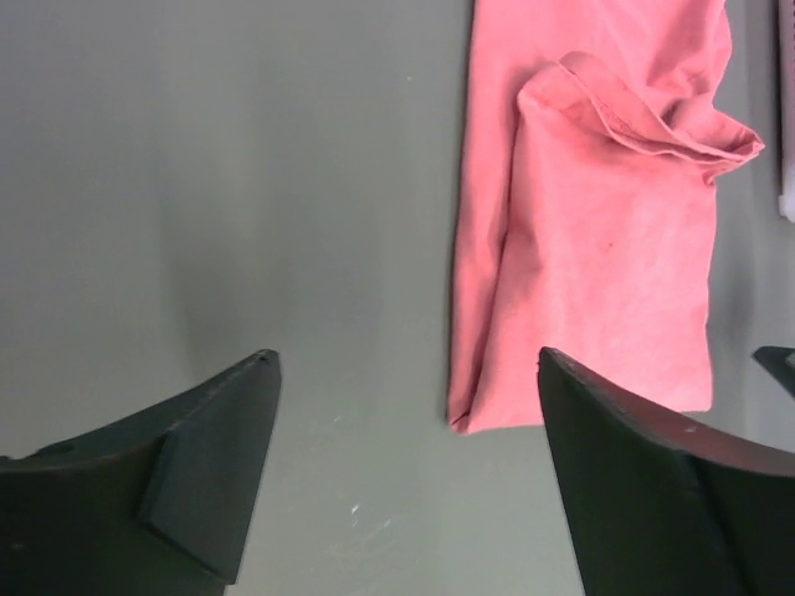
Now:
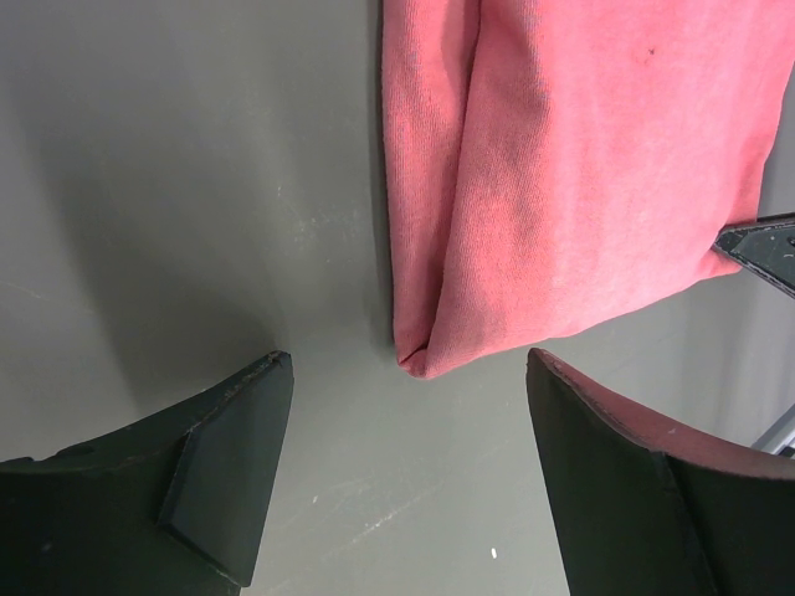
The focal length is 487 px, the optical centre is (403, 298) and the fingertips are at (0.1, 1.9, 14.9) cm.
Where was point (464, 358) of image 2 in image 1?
[494, 420]
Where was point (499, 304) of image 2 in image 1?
[517, 383]
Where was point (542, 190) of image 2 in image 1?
[543, 314]
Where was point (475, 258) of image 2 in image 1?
[502, 351]
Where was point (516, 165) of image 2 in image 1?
[528, 299]
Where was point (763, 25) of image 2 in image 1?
[684, 239]
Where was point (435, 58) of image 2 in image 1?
[484, 241]
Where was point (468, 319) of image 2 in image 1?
[497, 391]
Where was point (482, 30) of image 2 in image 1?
[509, 228]
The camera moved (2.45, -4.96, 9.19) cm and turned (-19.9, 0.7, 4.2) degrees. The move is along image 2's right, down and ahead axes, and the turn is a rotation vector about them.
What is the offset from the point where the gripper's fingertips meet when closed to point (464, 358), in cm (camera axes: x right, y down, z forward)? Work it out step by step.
Match in image 1: (494, 420)
Lens distortion: small
Without the rotation = (494, 420) rotated by (19.9, -0.7, -4.2) degrees = (488, 242)
Disparity in y = 242 − 358 = -116 px
Pixels from centre = 242 − 298 = -56 px
Depth = (focal length × move down − pixels from centre × move ahead) ÷ disparity = (487 × (-4.96) − (-56) × 9.19) ÷ (-116) = (-2415.52 − (-514.64)) ÷ (-116) = -1900.88 ÷ (-116) = 16.4 cm
Right of the camera = (x − centre x) × depth ÷ focal length = (464 − 403) × 16.4 ÷ 487 = 2.1 cm
Down from the camera = (y − centre y) × depth ÷ focal length = (358 − 298) × 16.4 ÷ 487 = 2.0 cm
Offset = (right, down, depth) − fingertips = (2.1, 2.0, 16.4) − (0.1, 1.9, 14.9) = (2.0, 0.1, 1.5) cm
Between the fingers? maybe
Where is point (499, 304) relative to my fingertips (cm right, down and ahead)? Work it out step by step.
Match in image 1: (517, 383)
Lens distortion: small
Without the rotation = (517, 383) rotated by (19.9, -0.7, -4.2) degrees = (511, 204)
Disparity in y = 204 − 304 = -100 px
Pixels from centre = 204 − 298 = -94 px
Depth = (focal length × move down − pixels from centre × move ahead) ÷ disparity = (487 × (-4.96) − (-94) × 9.19) ÷ (-100) = (-2415.52 − (-863.86)) ÷ (-100) = -1551.66 ÷ (-100) = 15.5 cm
Right of the camera = (x − centre x) × depth ÷ focal length = (499 − 403) × 15.5 ÷ 487 = 3.1 cm
Down from the camera = (y − centre y) × depth ÷ focal length = (304 − 298) × 15.5 ÷ 487 = 0.2 cm
Offset = (right, down, depth) − fingertips = (3.1, 0.2, 15.5) − (0.1, 1.9, 14.9) = (3.0, -1.7, 0.6) cm
Between the fingers? no
